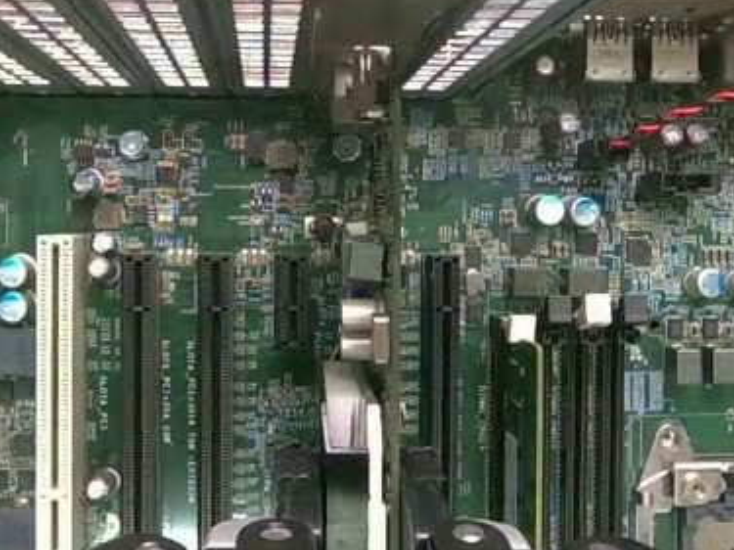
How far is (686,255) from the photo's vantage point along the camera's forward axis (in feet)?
0.734

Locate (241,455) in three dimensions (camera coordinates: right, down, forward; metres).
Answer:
(-0.034, 0.049, 0.211)

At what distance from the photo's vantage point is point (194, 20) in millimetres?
129

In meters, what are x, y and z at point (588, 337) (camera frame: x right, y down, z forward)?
(0.058, 0.016, 0.208)

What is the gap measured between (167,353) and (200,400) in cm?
1.5

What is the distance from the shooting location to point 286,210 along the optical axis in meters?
0.209

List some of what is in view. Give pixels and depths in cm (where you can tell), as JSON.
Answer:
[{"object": "green motherboard", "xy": [214, 192], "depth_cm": 20.6}, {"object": "gpu", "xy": [351, 386]}]

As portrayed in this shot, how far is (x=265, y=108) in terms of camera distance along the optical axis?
20.7 centimetres

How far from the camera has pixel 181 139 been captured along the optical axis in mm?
204

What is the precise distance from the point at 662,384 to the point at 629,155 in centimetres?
6.6

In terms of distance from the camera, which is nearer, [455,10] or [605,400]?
[455,10]

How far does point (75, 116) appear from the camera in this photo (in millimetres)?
200

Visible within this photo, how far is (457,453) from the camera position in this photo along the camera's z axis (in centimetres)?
21.6

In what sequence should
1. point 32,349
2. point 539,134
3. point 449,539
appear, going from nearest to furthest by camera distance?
1. point 449,539
2. point 32,349
3. point 539,134

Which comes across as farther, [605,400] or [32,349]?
[605,400]

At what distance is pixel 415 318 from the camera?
0.213 meters

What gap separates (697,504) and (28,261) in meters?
0.194

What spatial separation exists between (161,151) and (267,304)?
50 mm
